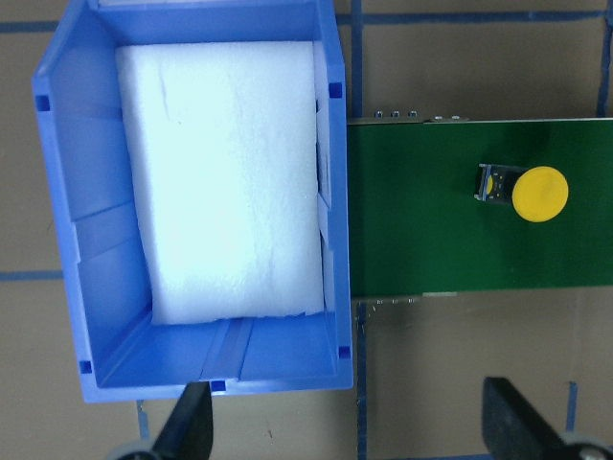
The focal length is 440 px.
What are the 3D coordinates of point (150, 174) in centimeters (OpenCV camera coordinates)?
(-14.0, -4.8, 38.7)

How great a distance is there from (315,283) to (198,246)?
4.41 inches

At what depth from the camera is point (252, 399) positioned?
0.499 meters

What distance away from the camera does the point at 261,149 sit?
0.389 m

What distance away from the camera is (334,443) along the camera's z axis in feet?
1.679

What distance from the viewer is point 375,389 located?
0.504 metres

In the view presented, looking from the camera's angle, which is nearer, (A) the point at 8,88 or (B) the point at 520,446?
(B) the point at 520,446

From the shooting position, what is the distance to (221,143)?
0.386 m

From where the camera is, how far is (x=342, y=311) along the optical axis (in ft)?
1.110

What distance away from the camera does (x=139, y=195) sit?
15.37 inches

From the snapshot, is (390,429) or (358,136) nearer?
(358,136)

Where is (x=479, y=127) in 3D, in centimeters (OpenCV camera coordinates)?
(14.2, -8.6, 37.4)

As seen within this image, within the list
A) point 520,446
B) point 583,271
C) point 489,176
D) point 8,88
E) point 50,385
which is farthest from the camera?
point 50,385

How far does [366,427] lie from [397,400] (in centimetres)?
4.9

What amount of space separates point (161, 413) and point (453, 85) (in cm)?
46.8

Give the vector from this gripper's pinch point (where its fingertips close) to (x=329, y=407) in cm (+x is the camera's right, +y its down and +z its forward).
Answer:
(1.0, 14.5, 34.5)

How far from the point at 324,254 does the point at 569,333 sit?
0.321m

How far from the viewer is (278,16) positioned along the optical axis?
0.351 metres

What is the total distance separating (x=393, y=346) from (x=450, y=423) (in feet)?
0.392

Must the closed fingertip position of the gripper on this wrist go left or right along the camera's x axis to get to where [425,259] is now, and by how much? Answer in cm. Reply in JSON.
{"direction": "right", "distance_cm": 9.2}

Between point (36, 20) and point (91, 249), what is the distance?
25.2cm

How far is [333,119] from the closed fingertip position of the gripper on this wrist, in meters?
0.198

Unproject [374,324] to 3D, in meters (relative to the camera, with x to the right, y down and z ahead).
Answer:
(0.070, 0.105, 0.489)

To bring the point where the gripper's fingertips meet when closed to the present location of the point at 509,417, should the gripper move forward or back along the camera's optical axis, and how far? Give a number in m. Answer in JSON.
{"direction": "back", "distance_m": 0.035}

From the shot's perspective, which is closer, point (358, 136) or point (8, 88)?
point (358, 136)

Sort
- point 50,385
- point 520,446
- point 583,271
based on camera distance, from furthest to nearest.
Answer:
point 50,385, point 583,271, point 520,446

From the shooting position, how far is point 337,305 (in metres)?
0.337
